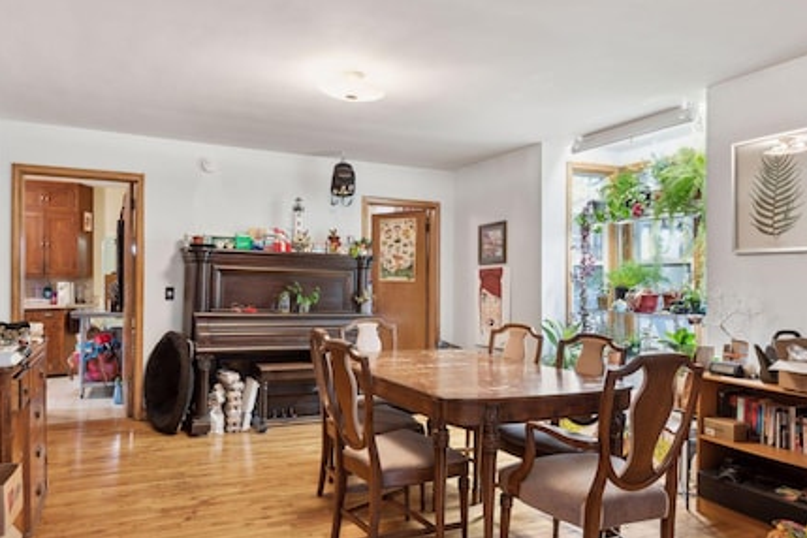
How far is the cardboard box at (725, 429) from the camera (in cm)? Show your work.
Endpoints: (702, 426), (747, 432)
Physical span ≈ 23.1 cm
Span in the image = √((747 - 702)² + (432 - 426)²) = 45 px
Focal length ≈ 620 px
Distance = focal length · physical span / span in the image = 620 · 23.1 / 45 = 318.3 cm
